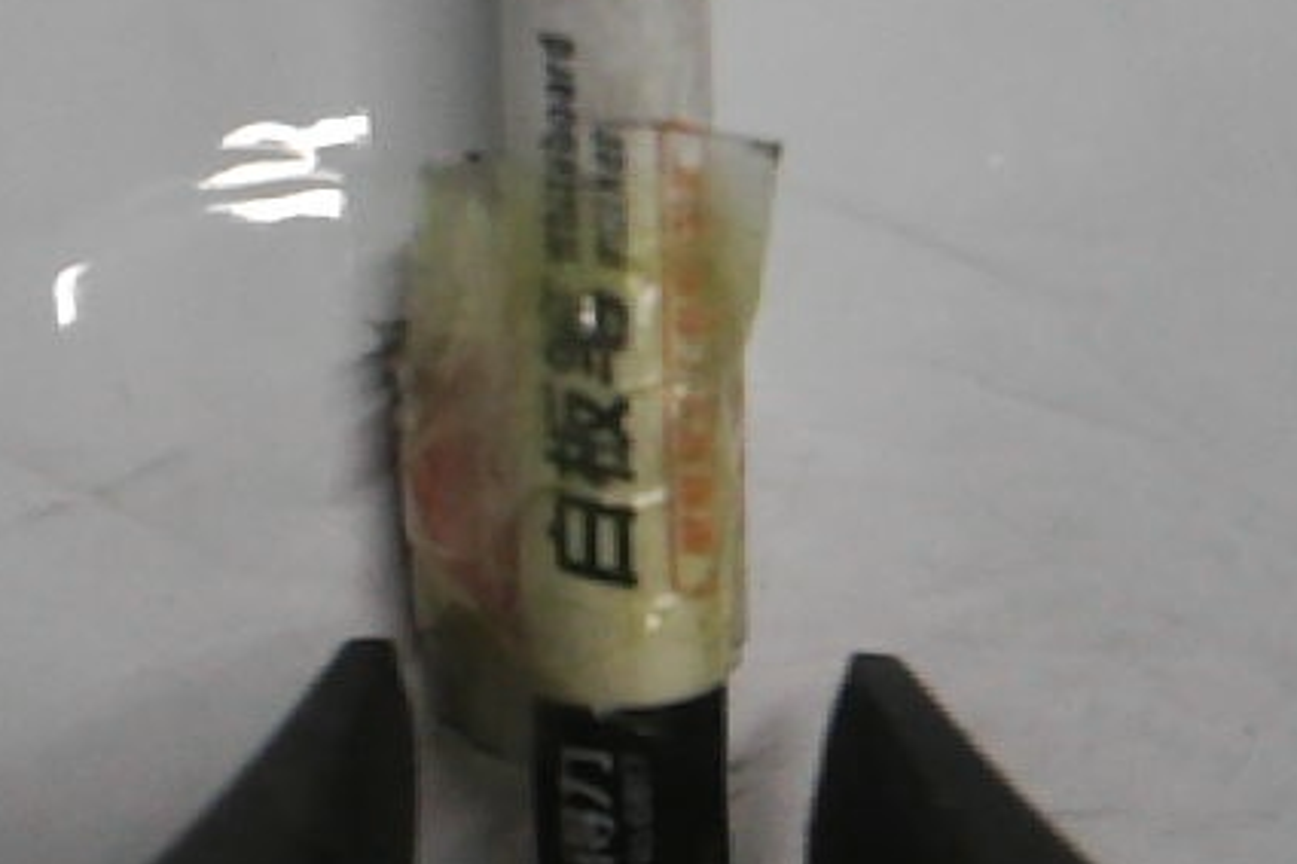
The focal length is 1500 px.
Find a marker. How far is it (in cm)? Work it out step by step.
Position in the image: (630, 593)
Edge pixels: (525, 396), (736, 389)
Size in the image = √((736 − 525)² + (396 − 389)²) = 211 px
Physical size ≈ 1.4 cm
Distance = focal length × physical size / size in the image = 1500 × 1.4 / 211 = 10.0 cm
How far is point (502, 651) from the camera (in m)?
0.11
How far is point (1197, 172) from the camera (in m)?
0.15
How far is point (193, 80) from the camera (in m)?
0.11
